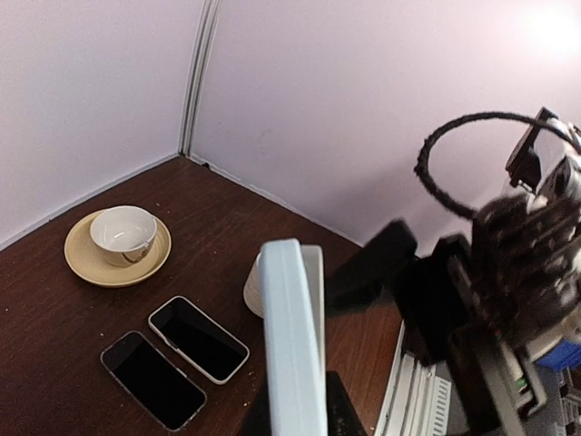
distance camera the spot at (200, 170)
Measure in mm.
Estimated at 788 millimeters.
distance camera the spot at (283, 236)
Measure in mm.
Estimated at 672 millimeters.
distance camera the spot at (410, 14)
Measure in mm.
Estimated at 503 millimeters.
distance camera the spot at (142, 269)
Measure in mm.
Estimated at 471 millimeters.
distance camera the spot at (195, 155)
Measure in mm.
Estimated at 891 millimeters.
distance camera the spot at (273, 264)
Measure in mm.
Estimated at 82 millimeters.
